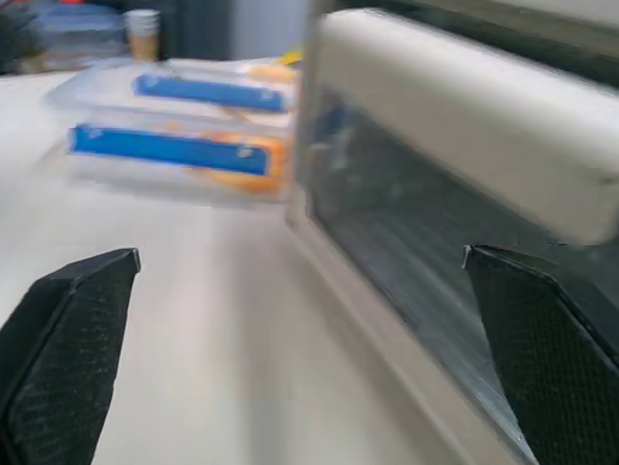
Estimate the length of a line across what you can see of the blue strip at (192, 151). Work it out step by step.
Physical size ≈ 14.9 cm
Opposite edges: (72, 137), (268, 161)
Size in pixels = √((268 − 72)² + (161 − 137)²) = 197 px
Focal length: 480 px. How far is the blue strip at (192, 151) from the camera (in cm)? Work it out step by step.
Distance from the camera = focal length × physical size ÷ size in pixels = 480 × 14.9 ÷ 197 = 36.3 cm
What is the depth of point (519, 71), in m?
0.131
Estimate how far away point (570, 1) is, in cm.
13.6
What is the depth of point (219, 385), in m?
0.233
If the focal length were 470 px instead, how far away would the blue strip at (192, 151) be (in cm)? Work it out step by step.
Distance from the camera = focal length × physical size ÷ size in pixels = 470 × 14.9 ÷ 197 = 35.5 cm
